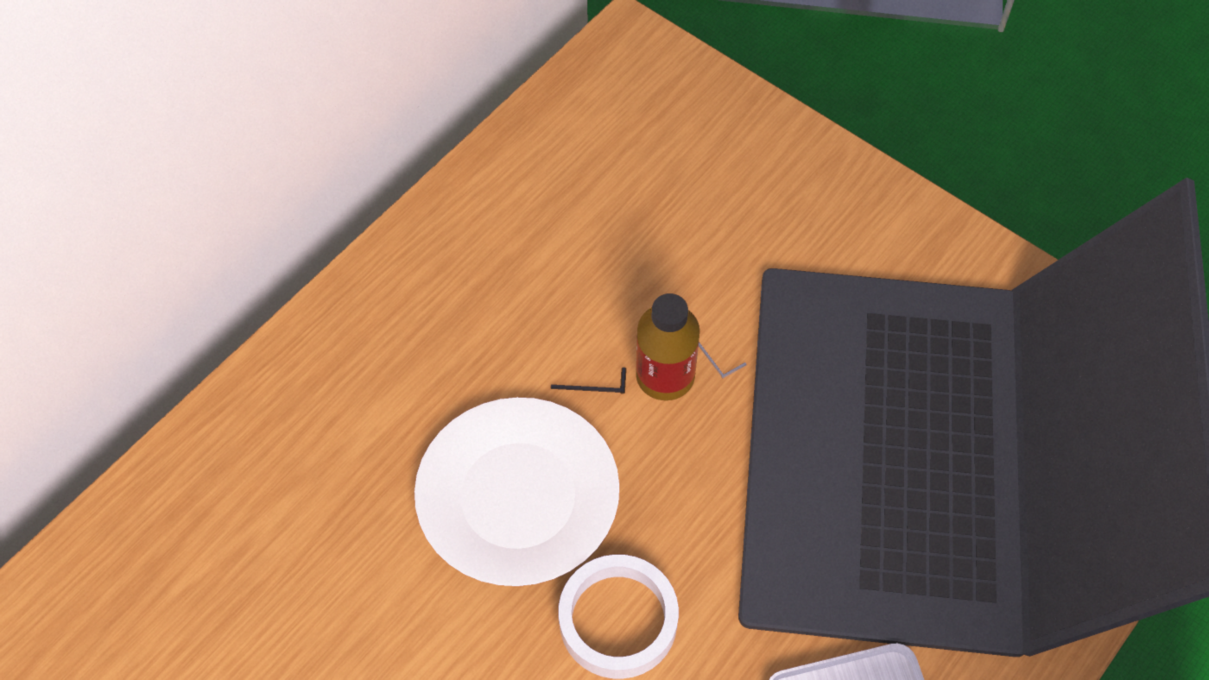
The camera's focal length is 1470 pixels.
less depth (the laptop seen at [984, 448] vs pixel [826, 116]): The laptop seen at [984, 448].
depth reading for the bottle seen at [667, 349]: 1.23 metres.
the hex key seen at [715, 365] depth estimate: 1.32 metres.
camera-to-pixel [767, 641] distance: 1.20 metres.
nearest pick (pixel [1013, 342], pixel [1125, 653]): Pixel [1013, 342].
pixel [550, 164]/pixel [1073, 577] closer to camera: Pixel [1073, 577].
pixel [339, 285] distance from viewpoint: 1.37 metres.
